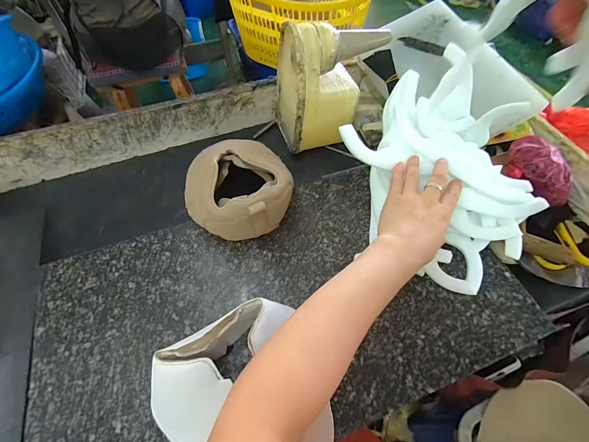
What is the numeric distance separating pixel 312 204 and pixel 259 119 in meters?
0.244

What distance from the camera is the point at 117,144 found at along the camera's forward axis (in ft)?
1.799

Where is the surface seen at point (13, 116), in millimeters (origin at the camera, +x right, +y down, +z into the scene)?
(-945, -352, 995)

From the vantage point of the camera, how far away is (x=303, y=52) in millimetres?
430

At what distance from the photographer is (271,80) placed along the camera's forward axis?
0.559 meters

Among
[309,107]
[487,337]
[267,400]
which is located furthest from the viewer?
[309,107]

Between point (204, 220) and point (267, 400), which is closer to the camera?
point (267, 400)

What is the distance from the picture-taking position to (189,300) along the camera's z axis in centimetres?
41.5

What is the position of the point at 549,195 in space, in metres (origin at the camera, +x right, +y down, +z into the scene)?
(0.387, -0.039, 0.452)

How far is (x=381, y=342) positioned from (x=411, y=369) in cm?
4.4

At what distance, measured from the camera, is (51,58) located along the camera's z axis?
1.214 metres

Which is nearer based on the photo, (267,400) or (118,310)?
(267,400)

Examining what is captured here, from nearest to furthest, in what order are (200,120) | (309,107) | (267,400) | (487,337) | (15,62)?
(267,400)
(487,337)
(309,107)
(200,120)
(15,62)

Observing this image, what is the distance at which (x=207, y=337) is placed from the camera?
1.044ft

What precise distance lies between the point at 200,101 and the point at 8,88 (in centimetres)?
89.3

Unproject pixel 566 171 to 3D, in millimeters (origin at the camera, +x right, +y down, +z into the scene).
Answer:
(403, -74, 443)

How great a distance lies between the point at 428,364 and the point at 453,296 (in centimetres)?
10.0

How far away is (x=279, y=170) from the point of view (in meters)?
0.412

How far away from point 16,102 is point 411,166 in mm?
1274

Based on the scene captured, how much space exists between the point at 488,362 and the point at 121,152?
67.3 cm

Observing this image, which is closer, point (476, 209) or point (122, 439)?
point (122, 439)

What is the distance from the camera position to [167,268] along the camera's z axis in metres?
0.442

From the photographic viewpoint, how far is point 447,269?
43.1 cm
